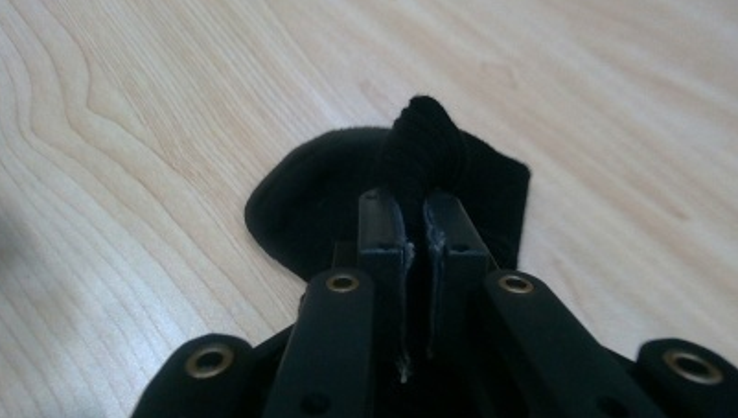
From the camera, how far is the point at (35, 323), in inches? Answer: 5.7
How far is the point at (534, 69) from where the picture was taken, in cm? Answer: 20.0
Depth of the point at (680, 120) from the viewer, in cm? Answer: 18.9
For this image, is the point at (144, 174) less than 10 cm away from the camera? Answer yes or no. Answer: No.
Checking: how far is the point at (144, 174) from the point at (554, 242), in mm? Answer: 175
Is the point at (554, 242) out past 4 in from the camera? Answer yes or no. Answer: Yes.
